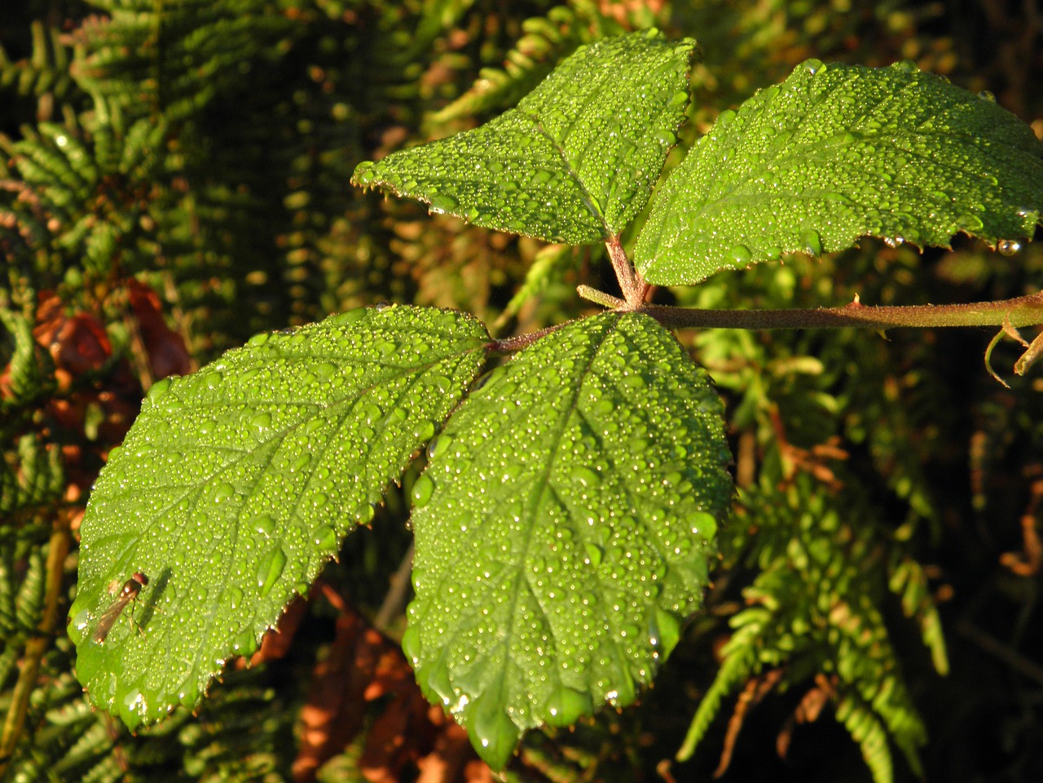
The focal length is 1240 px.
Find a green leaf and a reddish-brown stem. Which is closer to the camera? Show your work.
Green leaf: at (565, 529), depth ≈ 13.1 cm
Reddish-brown stem: at (627, 275), depth ≈ 15.5 cm
Comparison: 13.1 < 15.5
Answer: green leaf
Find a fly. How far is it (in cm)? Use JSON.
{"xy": [119, 604], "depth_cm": 14.3}
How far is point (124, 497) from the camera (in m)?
0.148
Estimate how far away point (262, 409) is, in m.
0.147
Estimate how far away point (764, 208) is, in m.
0.146
